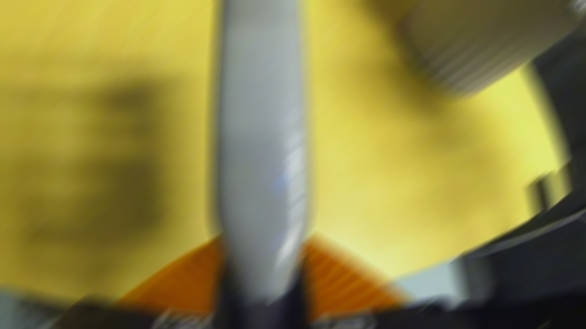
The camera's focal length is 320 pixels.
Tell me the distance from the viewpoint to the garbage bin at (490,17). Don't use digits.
Twenty-nine centimetres
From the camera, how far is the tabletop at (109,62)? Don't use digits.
Twenty-six centimetres
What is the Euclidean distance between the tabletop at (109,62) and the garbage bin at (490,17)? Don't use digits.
Forty-four centimetres
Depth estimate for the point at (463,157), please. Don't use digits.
Forty centimetres
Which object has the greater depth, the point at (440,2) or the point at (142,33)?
The point at (440,2)
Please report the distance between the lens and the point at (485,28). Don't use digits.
Thirty centimetres
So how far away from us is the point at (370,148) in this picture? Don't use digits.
Thirty-five centimetres
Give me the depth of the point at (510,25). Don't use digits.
Twenty-seven centimetres
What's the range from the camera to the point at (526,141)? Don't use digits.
Forty-nine centimetres
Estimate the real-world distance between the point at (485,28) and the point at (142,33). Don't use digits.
Forty-one centimetres
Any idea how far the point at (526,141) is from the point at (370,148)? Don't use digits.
Forty centimetres
